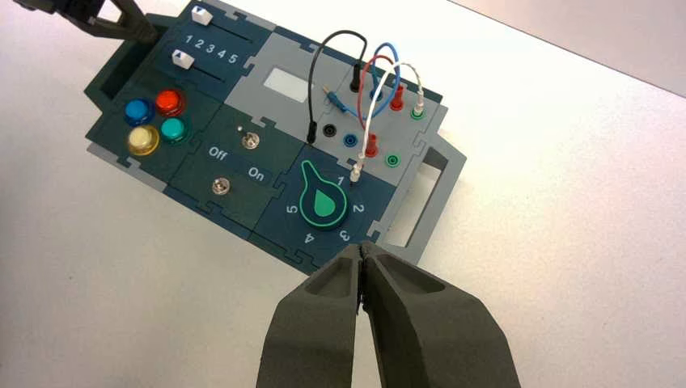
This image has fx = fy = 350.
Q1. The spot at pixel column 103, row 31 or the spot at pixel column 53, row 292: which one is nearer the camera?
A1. spot at pixel column 103, row 31

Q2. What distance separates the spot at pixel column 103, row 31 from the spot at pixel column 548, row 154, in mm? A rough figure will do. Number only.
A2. 486

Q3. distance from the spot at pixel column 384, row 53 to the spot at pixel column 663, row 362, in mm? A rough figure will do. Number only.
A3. 466

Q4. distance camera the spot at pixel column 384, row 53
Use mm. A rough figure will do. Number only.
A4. 466

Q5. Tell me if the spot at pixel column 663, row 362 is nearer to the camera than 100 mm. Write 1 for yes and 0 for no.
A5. 0

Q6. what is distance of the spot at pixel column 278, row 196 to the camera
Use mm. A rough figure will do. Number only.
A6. 327

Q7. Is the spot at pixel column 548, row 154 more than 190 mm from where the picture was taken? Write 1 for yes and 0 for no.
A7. 1

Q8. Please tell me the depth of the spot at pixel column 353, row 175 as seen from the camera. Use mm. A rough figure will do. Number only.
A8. 306

